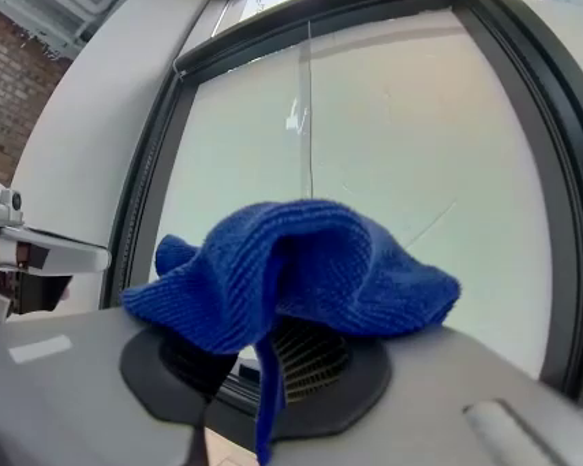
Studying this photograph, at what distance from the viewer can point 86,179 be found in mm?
354

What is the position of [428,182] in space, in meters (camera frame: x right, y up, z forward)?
(0.208, 0.067, 0.284)

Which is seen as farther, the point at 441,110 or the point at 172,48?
the point at 172,48

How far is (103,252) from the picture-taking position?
15.4 centimetres

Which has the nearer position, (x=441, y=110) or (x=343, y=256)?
(x=343, y=256)

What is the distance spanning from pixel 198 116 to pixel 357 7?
1.708 ft

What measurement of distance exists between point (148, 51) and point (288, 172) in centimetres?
66.8

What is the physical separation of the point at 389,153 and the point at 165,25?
897mm

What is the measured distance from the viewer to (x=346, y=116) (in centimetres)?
34.4

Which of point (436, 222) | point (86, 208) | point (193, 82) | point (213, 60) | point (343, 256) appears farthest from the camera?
point (193, 82)

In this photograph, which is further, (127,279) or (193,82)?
(193,82)

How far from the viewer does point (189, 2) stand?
48.3 cm

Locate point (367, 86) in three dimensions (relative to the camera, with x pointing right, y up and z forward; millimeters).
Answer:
(160, 274, 333)

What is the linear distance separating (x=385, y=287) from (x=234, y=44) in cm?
63.4

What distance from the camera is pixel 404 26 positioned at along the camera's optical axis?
0.309 m

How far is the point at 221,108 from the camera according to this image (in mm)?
477

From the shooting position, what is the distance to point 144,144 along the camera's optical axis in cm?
45.6

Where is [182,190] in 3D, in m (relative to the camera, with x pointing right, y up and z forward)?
(-0.282, 0.102, 0.479)

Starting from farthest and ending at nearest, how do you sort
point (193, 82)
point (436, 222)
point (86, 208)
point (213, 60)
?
point (193, 82) → point (213, 60) → point (86, 208) → point (436, 222)

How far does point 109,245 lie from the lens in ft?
1.385

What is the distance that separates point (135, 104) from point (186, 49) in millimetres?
329

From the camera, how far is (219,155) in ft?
1.470

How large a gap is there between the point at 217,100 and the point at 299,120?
299 millimetres
